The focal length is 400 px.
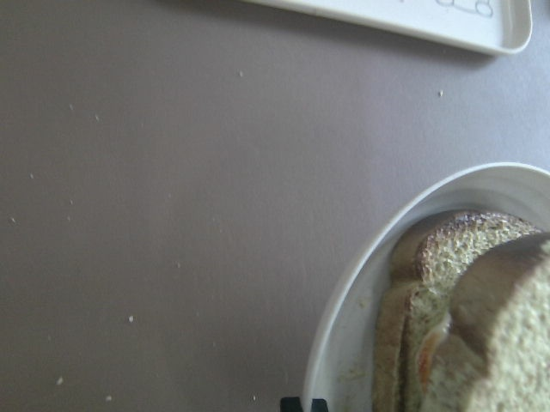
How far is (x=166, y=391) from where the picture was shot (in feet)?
0.69

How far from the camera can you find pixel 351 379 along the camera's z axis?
166 millimetres

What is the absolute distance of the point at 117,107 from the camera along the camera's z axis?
220 millimetres

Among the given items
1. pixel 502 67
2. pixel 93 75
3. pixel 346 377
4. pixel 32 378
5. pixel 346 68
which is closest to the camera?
pixel 346 377

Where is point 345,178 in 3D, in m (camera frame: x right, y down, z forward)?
(0.047, -0.019, 0.267)

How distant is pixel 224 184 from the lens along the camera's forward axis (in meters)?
0.24

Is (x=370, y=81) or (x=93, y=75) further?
(x=370, y=81)

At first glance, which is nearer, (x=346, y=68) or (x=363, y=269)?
(x=363, y=269)

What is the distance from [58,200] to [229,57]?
5.14 inches

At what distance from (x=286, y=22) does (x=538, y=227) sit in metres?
0.19

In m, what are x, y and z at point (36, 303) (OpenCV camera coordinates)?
(-0.118, 0.047, 0.197)

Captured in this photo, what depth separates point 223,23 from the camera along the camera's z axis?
250mm

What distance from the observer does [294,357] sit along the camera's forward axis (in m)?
0.24

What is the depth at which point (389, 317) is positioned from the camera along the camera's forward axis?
0.17 metres

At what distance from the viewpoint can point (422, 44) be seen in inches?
11.99

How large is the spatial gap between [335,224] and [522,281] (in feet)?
0.45

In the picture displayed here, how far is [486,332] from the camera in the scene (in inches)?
5.06

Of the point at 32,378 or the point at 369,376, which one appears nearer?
the point at 369,376

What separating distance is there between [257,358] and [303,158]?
12.6 centimetres

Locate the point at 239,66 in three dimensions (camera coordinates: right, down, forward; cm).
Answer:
(-2.2, -8.9, 25.1)

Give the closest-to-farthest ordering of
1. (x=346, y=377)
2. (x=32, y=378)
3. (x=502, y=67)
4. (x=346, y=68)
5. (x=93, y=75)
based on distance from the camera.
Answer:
1. (x=346, y=377)
2. (x=32, y=378)
3. (x=93, y=75)
4. (x=346, y=68)
5. (x=502, y=67)

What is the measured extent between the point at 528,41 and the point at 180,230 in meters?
0.32

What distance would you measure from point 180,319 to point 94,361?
4.7 cm
